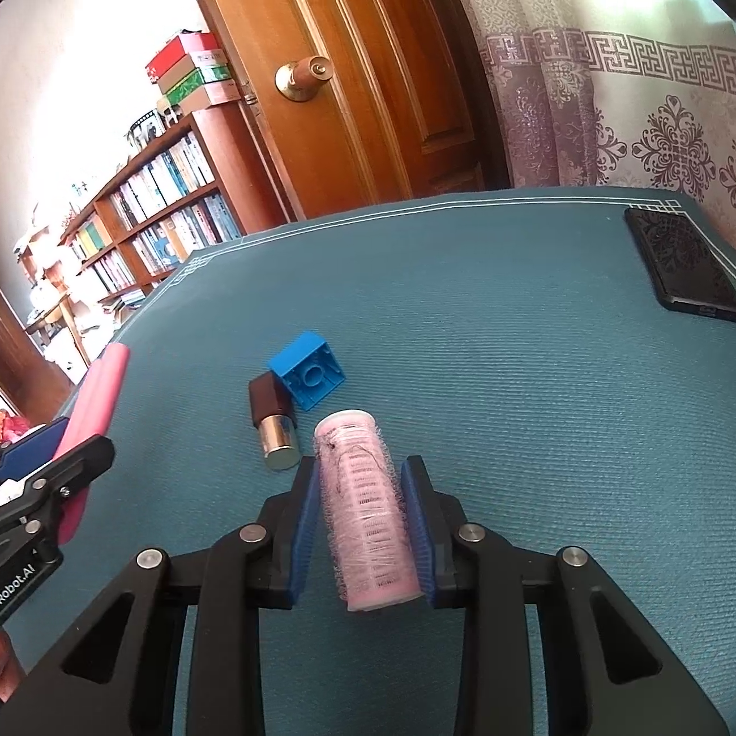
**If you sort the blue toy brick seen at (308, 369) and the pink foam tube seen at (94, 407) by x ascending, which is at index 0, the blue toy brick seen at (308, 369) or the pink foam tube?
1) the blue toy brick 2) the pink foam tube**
2

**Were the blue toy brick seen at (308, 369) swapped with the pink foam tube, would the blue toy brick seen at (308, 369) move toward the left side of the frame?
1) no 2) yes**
2

